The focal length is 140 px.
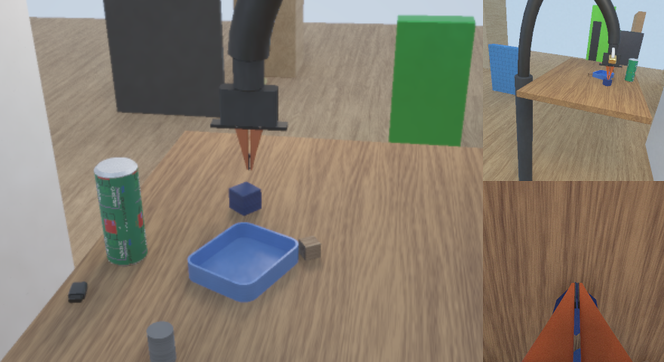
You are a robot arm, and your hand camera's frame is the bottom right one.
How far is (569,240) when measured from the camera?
14.4 cm

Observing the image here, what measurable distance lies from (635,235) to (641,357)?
0.178 metres

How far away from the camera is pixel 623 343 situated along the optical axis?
7.62 inches

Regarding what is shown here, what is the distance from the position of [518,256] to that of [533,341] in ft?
0.409

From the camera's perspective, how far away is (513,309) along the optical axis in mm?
180

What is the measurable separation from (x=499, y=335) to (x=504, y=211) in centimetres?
16.5

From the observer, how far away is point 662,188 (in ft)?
0.404

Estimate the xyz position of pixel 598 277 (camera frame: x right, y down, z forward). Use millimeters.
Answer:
(28, 7, 158)

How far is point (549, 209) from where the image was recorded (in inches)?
5.26

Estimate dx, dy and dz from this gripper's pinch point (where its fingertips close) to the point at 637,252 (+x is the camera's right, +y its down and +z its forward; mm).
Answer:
(65, -31, 32)

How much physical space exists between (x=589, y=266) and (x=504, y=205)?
0.340 ft

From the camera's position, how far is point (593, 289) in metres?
0.164

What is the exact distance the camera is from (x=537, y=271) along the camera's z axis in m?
0.159

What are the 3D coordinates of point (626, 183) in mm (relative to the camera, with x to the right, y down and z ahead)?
(47, -78, 123)

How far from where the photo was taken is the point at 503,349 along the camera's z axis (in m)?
0.209

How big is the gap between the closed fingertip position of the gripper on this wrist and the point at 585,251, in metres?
0.048

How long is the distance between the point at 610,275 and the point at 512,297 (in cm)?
12.2

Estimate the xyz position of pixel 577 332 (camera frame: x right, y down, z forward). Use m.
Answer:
(0.004, 0.063, 0.145)

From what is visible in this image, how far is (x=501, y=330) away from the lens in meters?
0.195

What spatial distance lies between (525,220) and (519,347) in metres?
0.176
